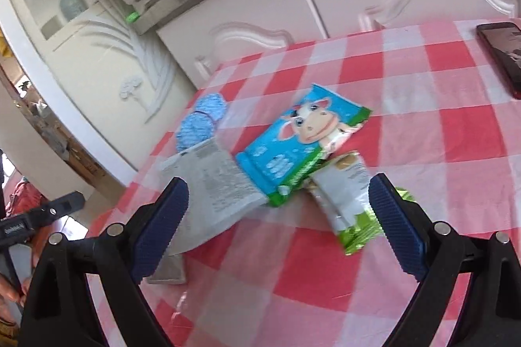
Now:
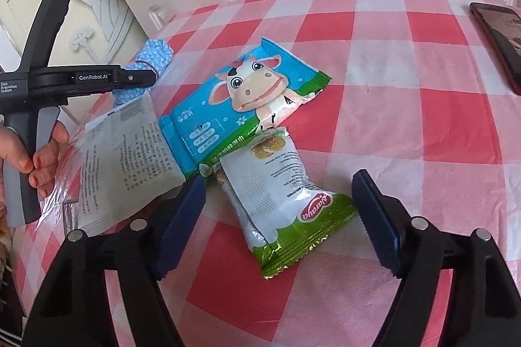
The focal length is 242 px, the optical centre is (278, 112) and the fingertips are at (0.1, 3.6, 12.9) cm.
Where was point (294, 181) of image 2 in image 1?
[365, 180]
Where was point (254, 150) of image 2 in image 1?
[335, 165]
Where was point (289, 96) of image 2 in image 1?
[342, 128]
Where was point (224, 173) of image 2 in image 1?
[314, 183]
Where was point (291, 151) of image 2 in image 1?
[361, 162]
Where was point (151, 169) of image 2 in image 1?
[237, 194]
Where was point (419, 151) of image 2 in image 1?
[442, 156]
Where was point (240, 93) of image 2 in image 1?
[303, 129]
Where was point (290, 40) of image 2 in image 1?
[334, 83]
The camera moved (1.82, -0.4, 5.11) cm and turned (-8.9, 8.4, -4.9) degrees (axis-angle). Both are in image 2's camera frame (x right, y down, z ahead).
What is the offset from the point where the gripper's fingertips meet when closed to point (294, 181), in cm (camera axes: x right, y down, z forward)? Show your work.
Match in image 1: (365, 180)
Lens distortion: too large to triangulate
Depth ≈ 10.5 cm
Right of the camera = (x - centre x) × depth / focal length = (294 - 278) × 10.5 / 242 = 0.7 cm
Down from the camera = (y - centre y) × depth / focal length = (181 - 112) × 10.5 / 242 = 3.0 cm
From the fingertips = (right, down, depth) - fingertips = (0.7, 3.0, 10.5) - (0.1, 3.6, 12.9) = (0.6, -0.6, -2.4) cm
Would closing now pinch that exact spot? maybe
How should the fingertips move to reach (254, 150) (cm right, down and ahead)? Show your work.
Match in image 1: (335, 165)
Lens distortion: too large to triangulate
Depth ≈ 12.3 cm
Right of the camera = (x - centre x) × depth / focal length = (254 - 278) × 12.3 / 242 = -1.2 cm
Down from the camera = (y - centre y) × depth / focal length = (150 - 112) × 12.3 / 242 = 1.9 cm
From the fingertips = (right, down, depth) - fingertips = (-1.2, 1.9, 12.3) - (0.1, 3.6, 12.9) = (-1.3, -1.7, -0.6) cm
Would closing now pinch that exact spot? maybe
